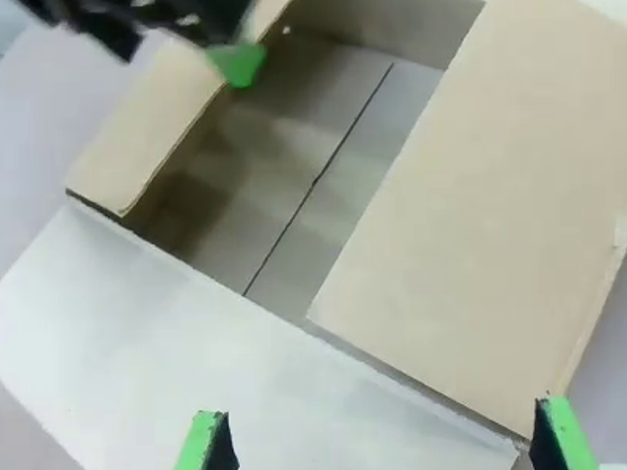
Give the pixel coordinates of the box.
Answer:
[372,198]

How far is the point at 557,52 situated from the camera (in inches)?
10.94

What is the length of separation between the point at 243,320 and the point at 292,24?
32.1cm

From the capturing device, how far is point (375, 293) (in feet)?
0.810

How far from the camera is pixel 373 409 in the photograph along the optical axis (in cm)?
25.8

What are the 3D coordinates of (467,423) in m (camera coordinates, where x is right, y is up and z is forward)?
(0.070, -0.087, 0.243)

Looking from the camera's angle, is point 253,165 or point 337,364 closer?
point 337,364

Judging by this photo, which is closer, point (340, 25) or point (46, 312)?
point (46, 312)

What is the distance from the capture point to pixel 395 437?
0.816ft

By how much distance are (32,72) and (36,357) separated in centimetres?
47.1

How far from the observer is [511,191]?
0.842 feet

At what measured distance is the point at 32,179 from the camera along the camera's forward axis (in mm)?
558

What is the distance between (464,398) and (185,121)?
21.2 cm

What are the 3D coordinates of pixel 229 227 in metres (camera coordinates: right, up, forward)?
(-0.066, 0.006, 0.445)

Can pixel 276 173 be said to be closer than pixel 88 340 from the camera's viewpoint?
No

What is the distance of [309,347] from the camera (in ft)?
0.921

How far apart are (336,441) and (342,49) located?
1.146 feet

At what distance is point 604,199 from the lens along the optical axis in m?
0.253
